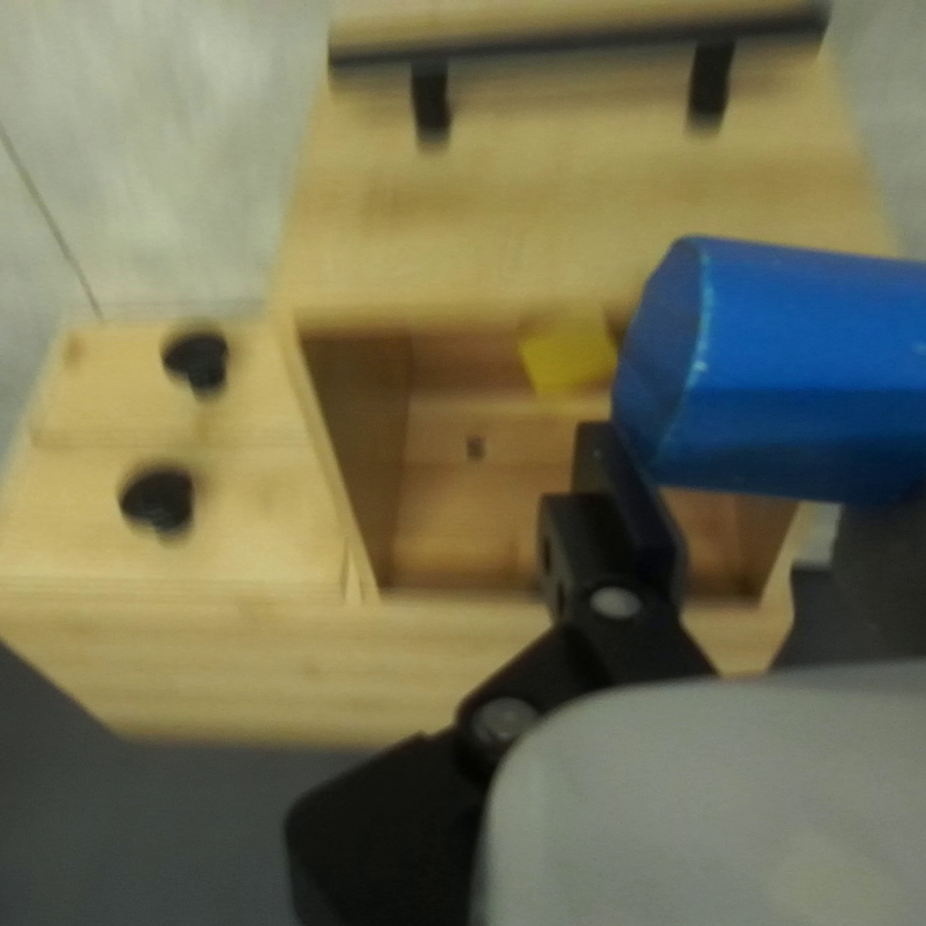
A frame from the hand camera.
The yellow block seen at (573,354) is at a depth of 412 mm.
